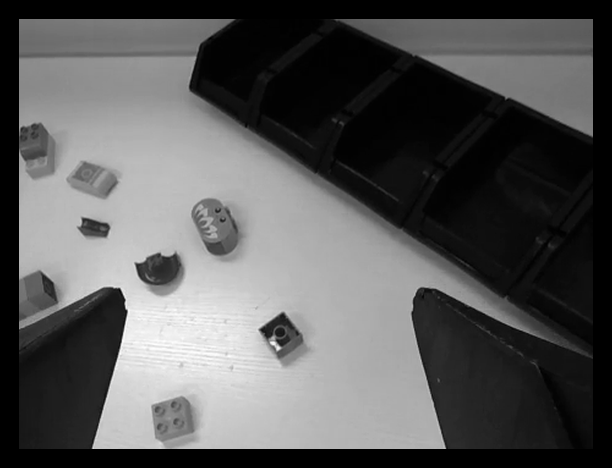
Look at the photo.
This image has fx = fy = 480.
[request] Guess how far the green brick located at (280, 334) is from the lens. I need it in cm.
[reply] The camera is 48 centimeters from the green brick located at (280, 334).
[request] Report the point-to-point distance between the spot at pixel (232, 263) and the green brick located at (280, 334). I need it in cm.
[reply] Approximately 11 centimeters.
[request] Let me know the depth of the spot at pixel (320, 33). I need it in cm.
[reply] Its depth is about 62 centimeters.
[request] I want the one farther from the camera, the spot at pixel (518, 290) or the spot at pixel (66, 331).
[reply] The spot at pixel (518, 290) is further.
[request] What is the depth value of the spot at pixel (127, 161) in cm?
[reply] 63 centimeters.
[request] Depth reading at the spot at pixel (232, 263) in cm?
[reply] Estimated at 54 centimeters.
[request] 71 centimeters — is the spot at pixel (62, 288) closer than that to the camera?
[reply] yes
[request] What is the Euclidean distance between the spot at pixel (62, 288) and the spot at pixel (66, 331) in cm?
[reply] It's about 49 centimeters.
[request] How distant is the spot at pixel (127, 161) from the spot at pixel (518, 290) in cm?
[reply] About 49 centimeters.
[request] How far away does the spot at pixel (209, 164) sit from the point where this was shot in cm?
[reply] 62 centimeters.
